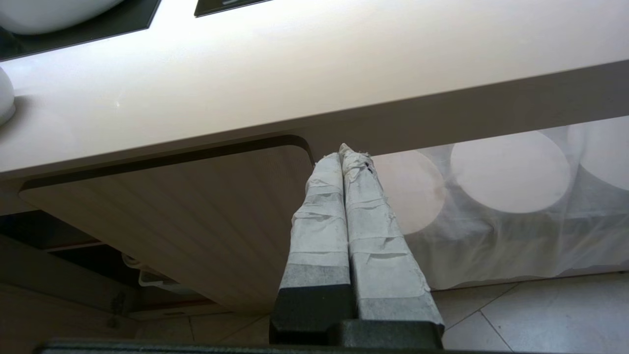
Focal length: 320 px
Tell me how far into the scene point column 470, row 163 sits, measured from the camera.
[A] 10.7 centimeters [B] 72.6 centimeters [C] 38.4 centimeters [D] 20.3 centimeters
[B] 72.6 centimeters
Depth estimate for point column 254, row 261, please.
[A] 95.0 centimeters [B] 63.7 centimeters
[B] 63.7 centimeters
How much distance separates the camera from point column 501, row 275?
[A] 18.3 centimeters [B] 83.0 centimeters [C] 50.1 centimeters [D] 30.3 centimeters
[B] 83.0 centimeters
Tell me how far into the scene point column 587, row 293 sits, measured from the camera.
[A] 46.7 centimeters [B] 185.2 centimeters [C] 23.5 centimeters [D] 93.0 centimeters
[D] 93.0 centimeters
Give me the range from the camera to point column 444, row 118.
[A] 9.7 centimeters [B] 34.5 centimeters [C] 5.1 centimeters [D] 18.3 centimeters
[B] 34.5 centimeters
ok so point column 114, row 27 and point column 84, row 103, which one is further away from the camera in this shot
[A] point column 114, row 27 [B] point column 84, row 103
[A] point column 114, row 27
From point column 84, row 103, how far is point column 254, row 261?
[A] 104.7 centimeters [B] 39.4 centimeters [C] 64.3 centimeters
[B] 39.4 centimeters
